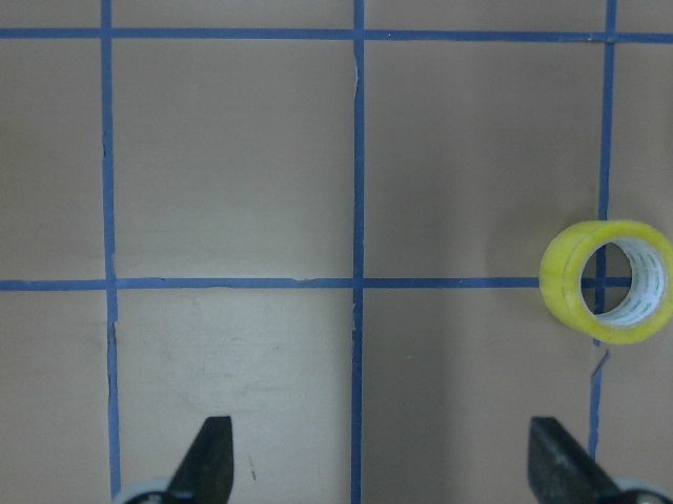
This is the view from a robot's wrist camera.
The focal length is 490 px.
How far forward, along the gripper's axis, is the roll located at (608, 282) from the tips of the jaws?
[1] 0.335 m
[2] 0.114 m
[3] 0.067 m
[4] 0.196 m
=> [1] 0.335 m
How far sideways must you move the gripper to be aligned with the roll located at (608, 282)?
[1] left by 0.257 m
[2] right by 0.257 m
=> [2] right by 0.257 m
